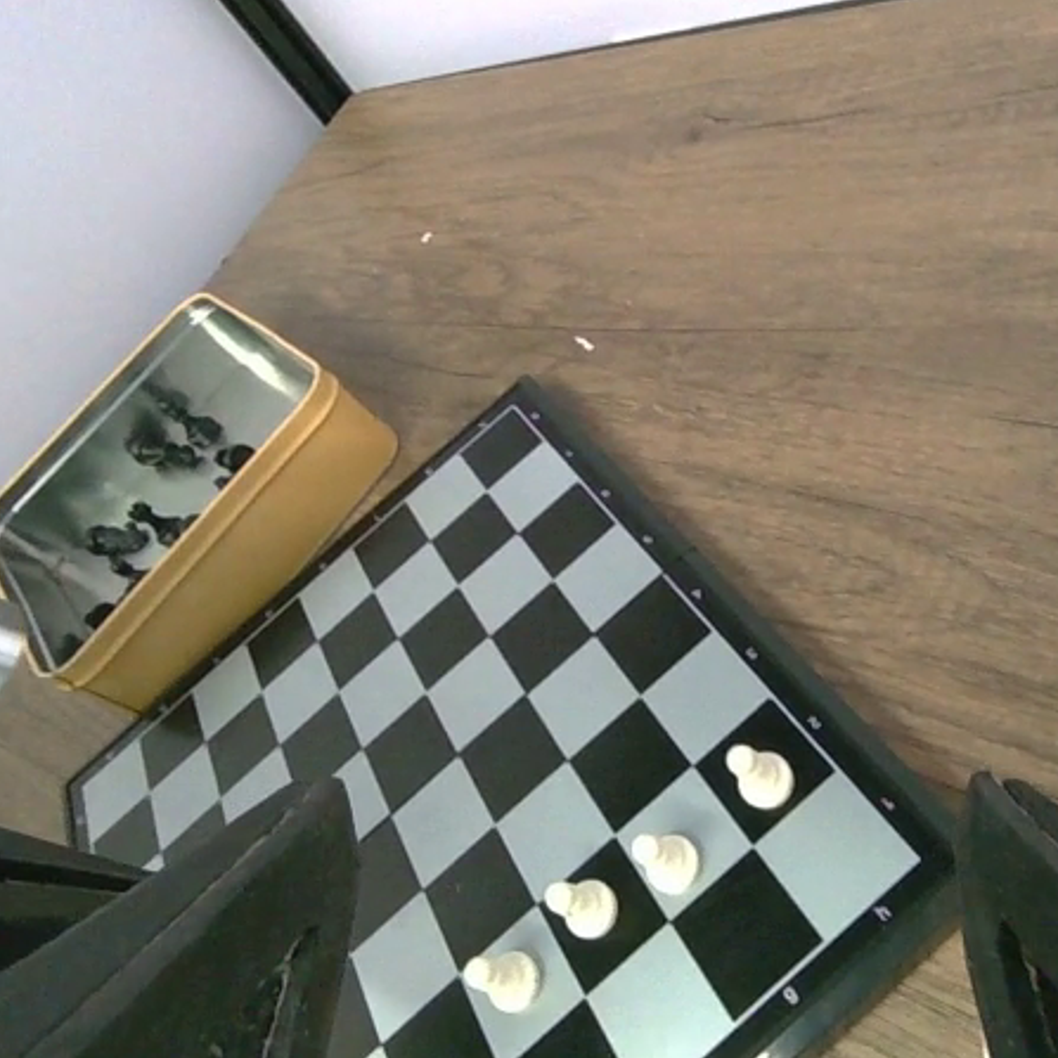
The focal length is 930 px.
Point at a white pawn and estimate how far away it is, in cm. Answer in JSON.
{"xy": [510, 978], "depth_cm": 26.3}
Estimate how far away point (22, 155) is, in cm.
63.0
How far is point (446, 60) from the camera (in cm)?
70.8
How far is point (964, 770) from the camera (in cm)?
26.1
